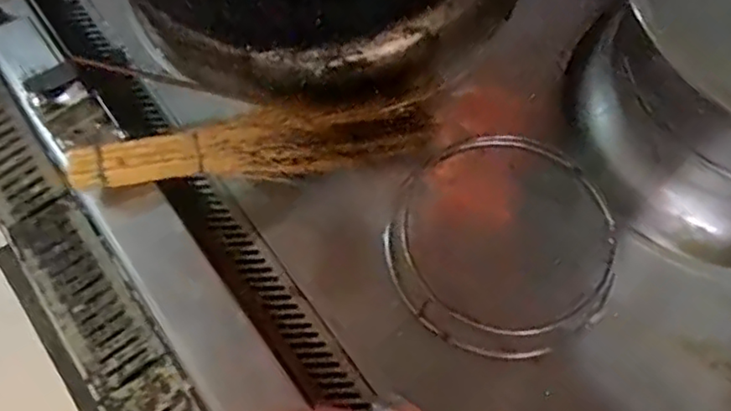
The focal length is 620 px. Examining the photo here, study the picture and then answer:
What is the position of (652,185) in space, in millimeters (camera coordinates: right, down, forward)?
(297, -20, 640)

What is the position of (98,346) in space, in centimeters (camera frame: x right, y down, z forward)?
(-55.6, 29.4, 128.9)

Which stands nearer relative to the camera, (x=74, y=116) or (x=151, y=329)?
(x=74, y=116)

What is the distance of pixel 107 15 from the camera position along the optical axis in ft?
2.722

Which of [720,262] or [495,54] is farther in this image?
[495,54]

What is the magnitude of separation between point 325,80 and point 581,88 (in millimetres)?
277

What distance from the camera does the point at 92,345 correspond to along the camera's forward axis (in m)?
1.288

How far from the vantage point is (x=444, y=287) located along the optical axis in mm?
686

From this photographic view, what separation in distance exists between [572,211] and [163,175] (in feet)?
1.435

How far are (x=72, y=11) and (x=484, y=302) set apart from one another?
0.632 meters

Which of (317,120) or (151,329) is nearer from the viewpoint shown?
(317,120)

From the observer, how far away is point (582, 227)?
0.667 metres

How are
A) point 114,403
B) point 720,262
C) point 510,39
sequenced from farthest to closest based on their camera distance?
point 114,403 > point 510,39 > point 720,262

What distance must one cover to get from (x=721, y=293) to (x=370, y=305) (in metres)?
0.355

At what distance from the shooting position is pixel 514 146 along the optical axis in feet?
2.266

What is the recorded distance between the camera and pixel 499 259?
686 mm

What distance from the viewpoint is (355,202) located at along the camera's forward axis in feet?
2.275

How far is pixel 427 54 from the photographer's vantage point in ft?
2.240

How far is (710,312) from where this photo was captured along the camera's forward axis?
2.034 ft

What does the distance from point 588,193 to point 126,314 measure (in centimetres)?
102.7

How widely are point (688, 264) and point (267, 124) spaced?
1.498ft

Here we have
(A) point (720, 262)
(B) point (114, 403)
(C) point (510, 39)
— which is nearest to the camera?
(A) point (720, 262)

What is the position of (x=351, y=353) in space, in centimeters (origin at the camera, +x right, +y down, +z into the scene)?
(-1.5, 15.7, 65.7)
